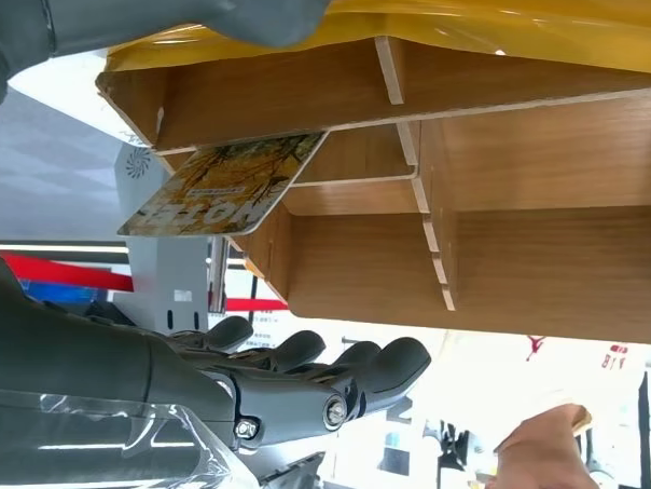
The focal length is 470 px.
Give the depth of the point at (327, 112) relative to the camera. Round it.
6 inches

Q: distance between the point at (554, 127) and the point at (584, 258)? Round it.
3 inches

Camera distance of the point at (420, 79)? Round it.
6 inches

